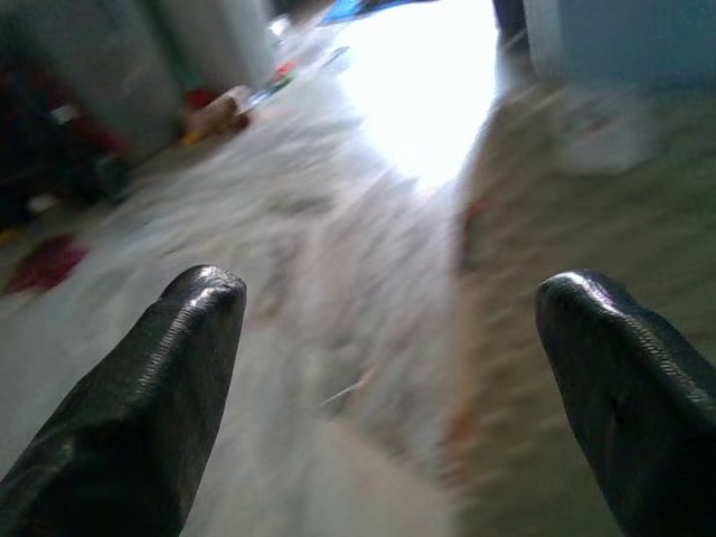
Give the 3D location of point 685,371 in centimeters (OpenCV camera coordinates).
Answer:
(4.4, 1.4, 6.3)

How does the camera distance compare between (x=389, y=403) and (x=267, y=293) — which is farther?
(x=267, y=293)

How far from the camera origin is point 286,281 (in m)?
0.944

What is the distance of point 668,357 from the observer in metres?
0.065

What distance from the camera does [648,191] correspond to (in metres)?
0.249

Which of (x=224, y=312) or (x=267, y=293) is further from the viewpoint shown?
(x=267, y=293)

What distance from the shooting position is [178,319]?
0.074 m

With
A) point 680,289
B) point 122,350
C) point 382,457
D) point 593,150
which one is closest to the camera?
point 122,350

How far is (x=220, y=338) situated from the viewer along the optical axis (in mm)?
87

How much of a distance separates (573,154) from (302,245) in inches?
30.92

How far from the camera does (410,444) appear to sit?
2.195 ft

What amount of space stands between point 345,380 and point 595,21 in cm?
61.7

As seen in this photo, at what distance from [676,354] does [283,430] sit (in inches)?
28.83

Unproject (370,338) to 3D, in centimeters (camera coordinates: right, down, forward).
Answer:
(1.1, 11.8, 80.4)

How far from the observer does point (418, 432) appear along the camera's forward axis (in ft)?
2.225

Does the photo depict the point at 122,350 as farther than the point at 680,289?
No

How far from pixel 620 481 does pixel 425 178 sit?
103.0cm

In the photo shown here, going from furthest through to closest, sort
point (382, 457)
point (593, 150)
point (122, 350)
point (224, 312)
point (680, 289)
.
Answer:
point (382, 457) > point (593, 150) > point (680, 289) > point (224, 312) > point (122, 350)

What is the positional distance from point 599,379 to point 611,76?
28.0 cm

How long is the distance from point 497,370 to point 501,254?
0.230 feet

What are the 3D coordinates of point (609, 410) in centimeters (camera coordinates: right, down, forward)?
(4.0, 2.2, 7.4)

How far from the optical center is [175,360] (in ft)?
0.217

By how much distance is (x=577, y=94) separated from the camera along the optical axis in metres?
0.282
